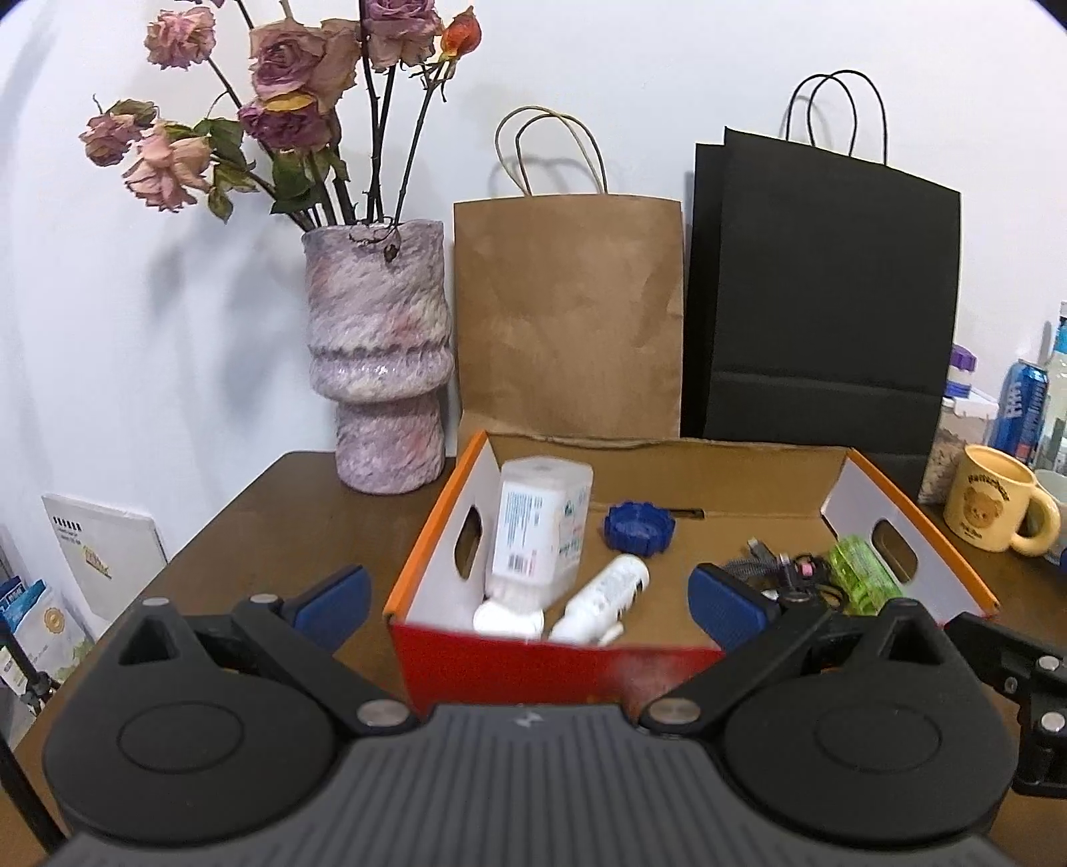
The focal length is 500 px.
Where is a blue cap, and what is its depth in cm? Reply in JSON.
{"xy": [635, 528], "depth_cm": 36.0}
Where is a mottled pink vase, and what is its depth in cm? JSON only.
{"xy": [379, 329], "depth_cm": 37.2}
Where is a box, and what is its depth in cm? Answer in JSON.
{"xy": [794, 498], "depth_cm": 39.9}
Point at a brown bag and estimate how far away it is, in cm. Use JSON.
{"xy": [568, 287], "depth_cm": 41.0}
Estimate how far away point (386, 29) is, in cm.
22.3
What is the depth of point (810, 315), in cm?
35.1
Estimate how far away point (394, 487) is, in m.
0.443
